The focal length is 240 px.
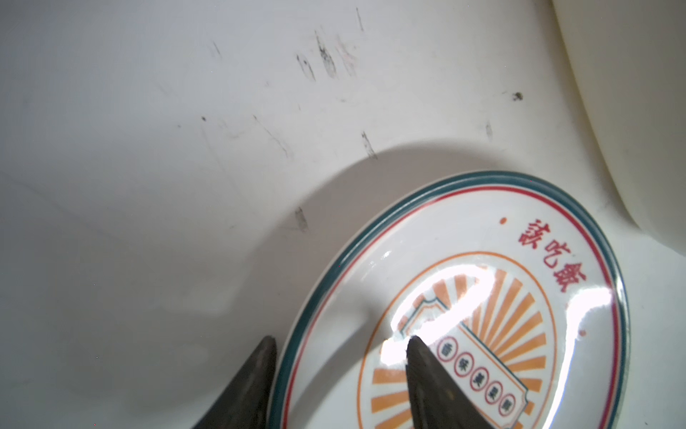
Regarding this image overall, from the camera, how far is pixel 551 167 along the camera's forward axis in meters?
0.13

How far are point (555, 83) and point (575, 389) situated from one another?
6.11 inches

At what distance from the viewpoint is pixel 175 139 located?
8.3 cm

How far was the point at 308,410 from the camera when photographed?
0.09m

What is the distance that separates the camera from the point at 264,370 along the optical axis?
0.08m

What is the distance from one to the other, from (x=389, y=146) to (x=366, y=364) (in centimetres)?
8.6

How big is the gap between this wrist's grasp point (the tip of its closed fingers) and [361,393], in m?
0.02

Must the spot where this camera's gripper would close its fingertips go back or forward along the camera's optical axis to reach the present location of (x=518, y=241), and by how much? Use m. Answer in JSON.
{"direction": "forward", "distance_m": 0.018}

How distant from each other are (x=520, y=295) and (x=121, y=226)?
16.9 cm

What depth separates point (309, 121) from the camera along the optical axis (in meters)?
0.09

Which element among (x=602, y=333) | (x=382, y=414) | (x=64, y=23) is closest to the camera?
(x=64, y=23)

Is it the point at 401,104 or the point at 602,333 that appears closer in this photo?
the point at 401,104

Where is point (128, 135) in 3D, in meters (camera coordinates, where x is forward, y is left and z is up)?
(0.080, 0.071, 0.023)

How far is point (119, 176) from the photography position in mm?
80

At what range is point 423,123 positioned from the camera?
107 millimetres

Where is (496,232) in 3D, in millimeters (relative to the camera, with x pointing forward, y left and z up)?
(108, -69, -10)

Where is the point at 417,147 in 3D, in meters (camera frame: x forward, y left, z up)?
(0.107, -0.034, 0.026)

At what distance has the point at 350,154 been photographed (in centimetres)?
9.9

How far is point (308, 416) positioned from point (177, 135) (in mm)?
109

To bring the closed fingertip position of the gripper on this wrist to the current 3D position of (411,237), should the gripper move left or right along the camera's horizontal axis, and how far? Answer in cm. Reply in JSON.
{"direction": "right", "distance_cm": 2.9}

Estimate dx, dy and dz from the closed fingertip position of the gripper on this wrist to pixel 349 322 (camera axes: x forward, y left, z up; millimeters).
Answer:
(2, -4, 9)

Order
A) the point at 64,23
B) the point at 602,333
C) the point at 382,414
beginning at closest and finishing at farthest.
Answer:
the point at 64,23
the point at 382,414
the point at 602,333

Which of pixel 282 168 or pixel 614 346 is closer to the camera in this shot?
pixel 282 168

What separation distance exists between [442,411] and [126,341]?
4.06 inches

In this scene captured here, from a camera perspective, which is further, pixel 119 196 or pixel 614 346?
pixel 614 346

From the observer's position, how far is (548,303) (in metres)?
0.12

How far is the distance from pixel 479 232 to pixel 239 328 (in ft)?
0.35
